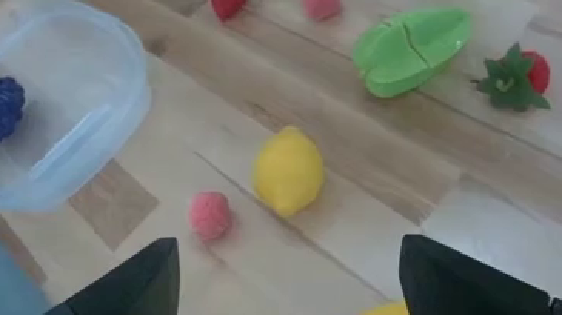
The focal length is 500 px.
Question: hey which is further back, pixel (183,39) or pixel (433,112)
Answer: pixel (183,39)

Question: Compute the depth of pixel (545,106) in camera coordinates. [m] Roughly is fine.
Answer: 0.30 metres

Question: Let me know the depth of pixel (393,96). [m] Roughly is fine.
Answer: 0.34 metres

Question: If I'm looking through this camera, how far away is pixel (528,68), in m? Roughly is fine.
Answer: 0.29 metres

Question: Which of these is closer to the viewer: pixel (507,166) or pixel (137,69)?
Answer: pixel (507,166)

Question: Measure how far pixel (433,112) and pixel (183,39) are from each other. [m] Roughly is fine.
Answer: 0.21 metres

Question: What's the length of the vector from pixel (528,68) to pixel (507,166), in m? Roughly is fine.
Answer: 0.06 metres

